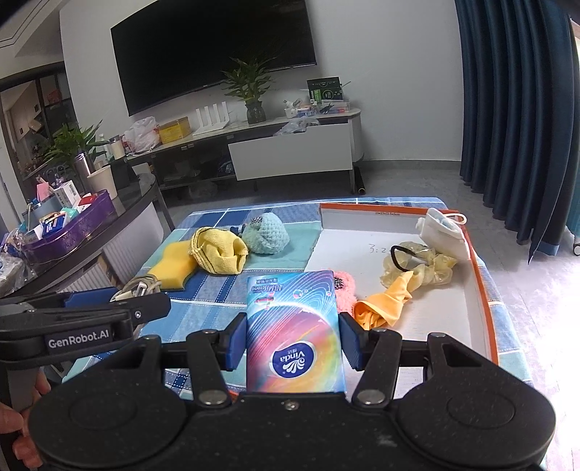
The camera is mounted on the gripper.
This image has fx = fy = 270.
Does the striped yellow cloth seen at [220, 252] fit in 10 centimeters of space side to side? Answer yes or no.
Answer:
Yes
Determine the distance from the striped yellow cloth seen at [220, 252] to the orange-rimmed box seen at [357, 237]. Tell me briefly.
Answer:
Straight line: 20.6 centimeters.
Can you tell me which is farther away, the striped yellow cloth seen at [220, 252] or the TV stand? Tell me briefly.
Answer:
Looks like the TV stand.
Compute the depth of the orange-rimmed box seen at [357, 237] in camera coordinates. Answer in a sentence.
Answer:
The orange-rimmed box seen at [357, 237] sits about 40.8 centimeters away.
